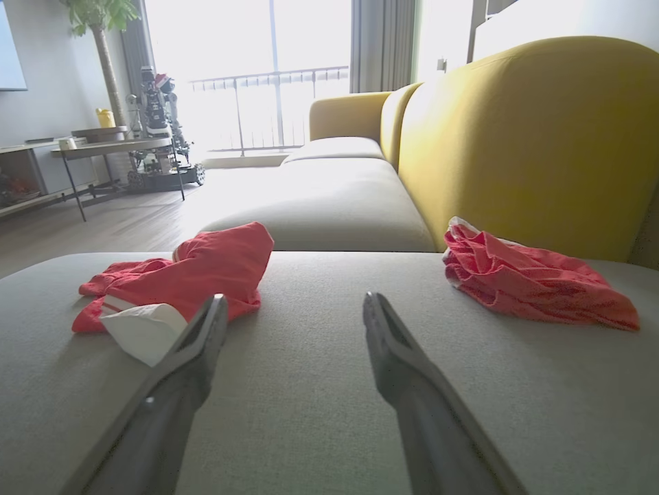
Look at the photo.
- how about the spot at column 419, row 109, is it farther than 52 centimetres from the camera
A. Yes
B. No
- A.
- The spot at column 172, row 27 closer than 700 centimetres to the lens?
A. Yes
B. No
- A.
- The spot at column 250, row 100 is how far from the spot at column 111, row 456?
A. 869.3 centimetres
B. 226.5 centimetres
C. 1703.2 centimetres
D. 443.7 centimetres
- D.
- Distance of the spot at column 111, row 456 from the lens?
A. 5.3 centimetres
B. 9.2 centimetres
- A.
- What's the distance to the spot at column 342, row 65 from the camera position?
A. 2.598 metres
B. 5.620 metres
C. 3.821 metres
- C.
